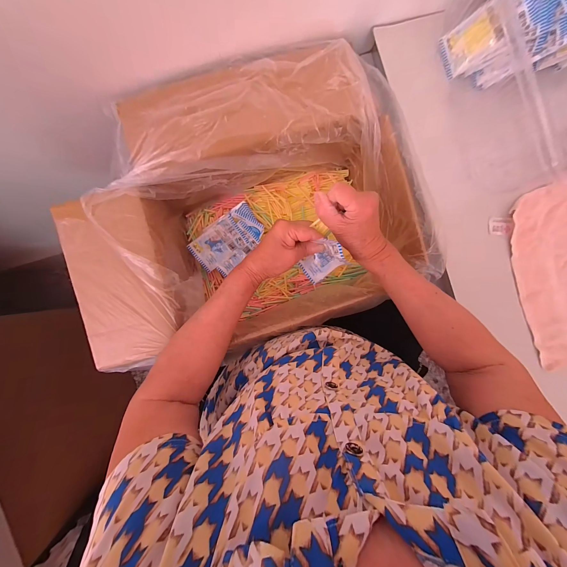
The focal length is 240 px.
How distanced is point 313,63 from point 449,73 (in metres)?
0.247

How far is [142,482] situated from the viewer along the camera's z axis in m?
0.203

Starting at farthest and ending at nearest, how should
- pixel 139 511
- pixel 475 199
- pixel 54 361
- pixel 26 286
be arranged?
pixel 26 286
pixel 54 361
pixel 475 199
pixel 139 511

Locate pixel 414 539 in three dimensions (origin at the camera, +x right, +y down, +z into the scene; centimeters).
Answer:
(7.7, 15.1, 14.2)

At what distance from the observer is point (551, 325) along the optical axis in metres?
0.410

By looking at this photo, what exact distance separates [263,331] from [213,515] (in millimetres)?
215

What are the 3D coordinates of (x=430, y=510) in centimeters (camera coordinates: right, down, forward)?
(9.1, 13.9, 14.8)

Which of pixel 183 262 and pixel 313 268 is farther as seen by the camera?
pixel 183 262

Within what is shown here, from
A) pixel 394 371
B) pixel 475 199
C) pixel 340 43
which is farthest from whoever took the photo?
pixel 475 199

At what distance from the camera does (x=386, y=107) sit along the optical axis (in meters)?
0.362

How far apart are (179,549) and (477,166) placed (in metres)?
0.594

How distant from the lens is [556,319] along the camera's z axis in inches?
16.23

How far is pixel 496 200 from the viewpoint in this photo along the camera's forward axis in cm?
40.7

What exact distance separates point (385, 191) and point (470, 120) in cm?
17.4

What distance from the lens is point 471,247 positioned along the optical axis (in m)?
0.427

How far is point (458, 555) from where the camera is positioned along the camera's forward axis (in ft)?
0.436

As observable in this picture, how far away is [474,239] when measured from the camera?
0.424m

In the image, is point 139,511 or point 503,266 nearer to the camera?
point 139,511

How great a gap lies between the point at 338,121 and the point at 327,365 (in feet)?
1.090

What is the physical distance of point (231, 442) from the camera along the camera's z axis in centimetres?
23.6

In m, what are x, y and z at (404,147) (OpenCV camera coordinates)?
(0.189, -0.212, 0.374)

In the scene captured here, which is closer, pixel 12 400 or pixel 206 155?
pixel 206 155

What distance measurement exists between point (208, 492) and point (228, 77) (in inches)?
19.08
